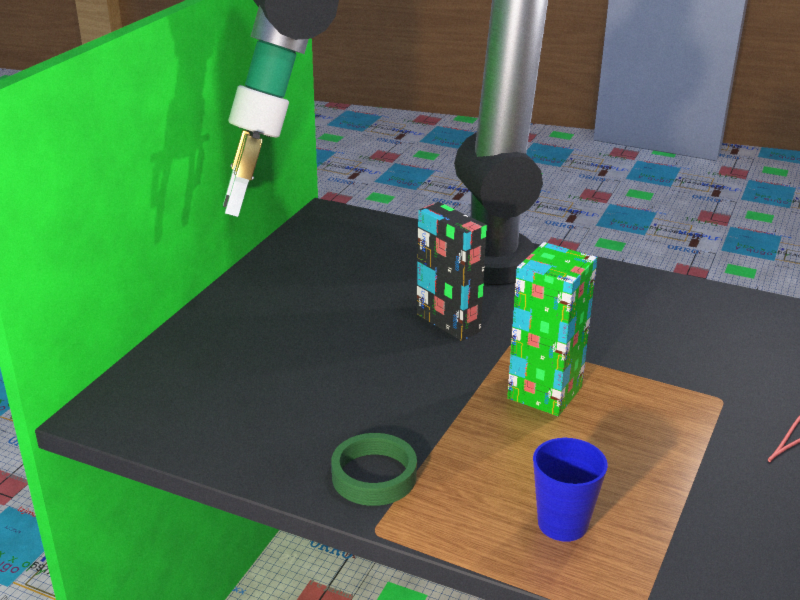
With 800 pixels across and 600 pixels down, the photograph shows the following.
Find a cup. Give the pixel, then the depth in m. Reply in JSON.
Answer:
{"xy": [566, 500], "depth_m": 1.028}

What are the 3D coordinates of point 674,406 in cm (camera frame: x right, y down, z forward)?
(33.5, 13.0, 126.5)

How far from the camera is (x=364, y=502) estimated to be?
1111 millimetres

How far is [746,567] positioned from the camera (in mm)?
1039

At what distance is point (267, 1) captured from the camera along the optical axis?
1.274 m

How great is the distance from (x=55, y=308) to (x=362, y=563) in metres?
0.866

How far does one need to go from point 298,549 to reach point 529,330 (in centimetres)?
86.5

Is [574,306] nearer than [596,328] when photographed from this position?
Yes

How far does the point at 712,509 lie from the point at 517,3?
669 mm

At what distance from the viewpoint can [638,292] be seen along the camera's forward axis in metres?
1.497

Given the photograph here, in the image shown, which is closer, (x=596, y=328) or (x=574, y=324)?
(x=574, y=324)

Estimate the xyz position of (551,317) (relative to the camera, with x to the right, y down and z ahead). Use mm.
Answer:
(173, 20, 1185)

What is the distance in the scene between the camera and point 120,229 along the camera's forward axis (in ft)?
4.225

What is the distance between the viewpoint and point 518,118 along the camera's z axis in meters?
1.408

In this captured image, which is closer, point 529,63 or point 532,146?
point 529,63

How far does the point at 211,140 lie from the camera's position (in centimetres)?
143.1

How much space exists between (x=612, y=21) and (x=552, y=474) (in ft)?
8.273

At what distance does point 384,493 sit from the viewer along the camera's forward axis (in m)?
1.105
